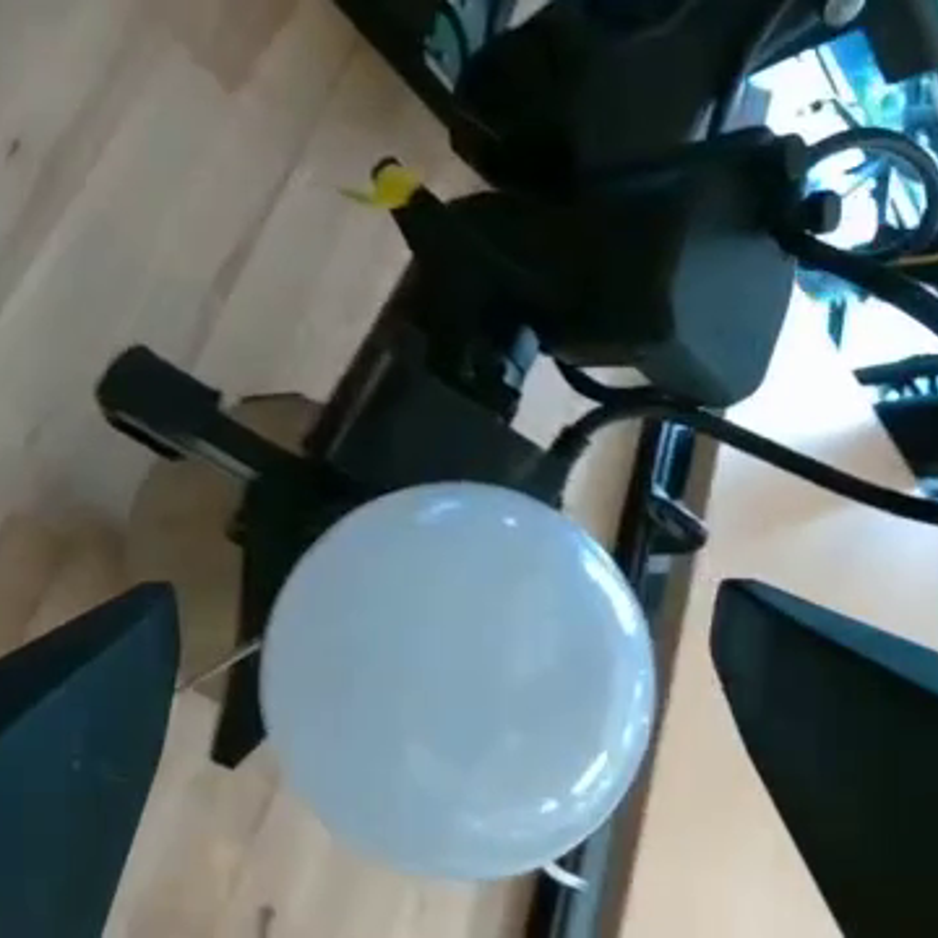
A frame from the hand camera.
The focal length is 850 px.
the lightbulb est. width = 6 cm.
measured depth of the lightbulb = 13 cm.
